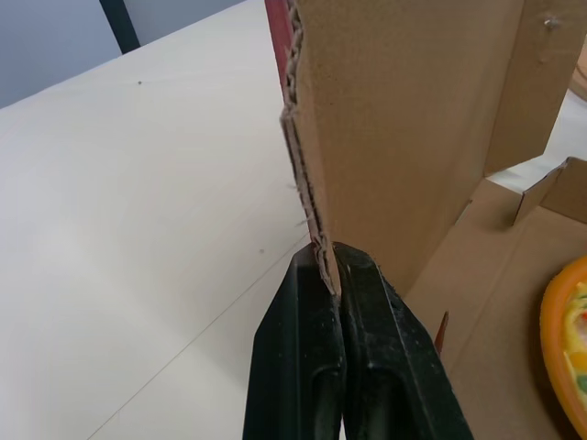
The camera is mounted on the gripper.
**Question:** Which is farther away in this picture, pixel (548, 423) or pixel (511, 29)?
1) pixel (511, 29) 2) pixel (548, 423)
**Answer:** 1)

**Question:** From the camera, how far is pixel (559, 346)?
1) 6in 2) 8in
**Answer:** 2)

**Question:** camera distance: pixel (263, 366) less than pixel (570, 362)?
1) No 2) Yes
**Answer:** 2)

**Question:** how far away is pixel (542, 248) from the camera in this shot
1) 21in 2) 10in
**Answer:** 2)

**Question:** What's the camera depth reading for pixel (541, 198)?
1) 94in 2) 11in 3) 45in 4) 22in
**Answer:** 2)

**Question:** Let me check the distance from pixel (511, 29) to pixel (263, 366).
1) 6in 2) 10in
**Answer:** 2)

